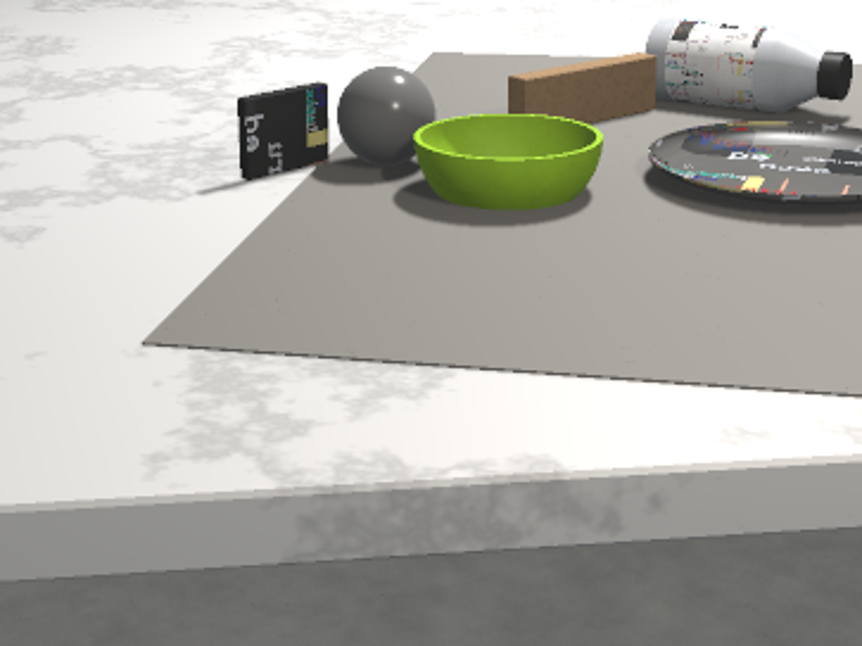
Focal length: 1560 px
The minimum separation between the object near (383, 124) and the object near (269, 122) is 0.6 cm.
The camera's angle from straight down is 69 deg.
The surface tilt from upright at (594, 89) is 0 deg.
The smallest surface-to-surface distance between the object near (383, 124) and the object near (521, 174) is 0.7 cm.
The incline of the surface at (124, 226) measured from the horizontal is 0 deg.
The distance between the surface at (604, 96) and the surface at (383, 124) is 18.7 cm.
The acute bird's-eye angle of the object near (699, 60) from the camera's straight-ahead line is 58 deg.
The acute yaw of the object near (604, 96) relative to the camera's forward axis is 52 deg.
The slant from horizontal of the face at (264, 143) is 90 deg.
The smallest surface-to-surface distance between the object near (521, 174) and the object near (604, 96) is 6.4 cm.
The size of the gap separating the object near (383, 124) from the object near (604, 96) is 7.3 cm.
